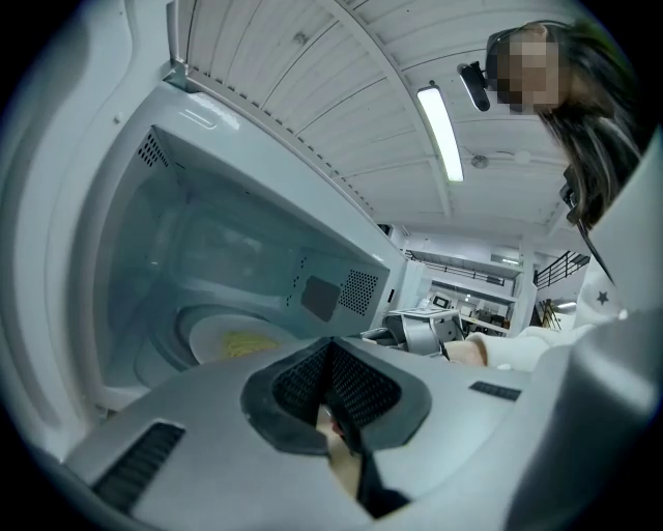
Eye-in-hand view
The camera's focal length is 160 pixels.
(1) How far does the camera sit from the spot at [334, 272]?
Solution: 0.31 metres
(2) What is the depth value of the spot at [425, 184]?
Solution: 2.31 metres
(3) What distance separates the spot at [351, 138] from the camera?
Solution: 2.02 metres
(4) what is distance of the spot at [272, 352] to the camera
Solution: 0.08 metres
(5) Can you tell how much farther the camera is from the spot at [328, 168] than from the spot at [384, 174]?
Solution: 0.40 metres
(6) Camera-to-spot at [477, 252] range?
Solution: 2.99 metres
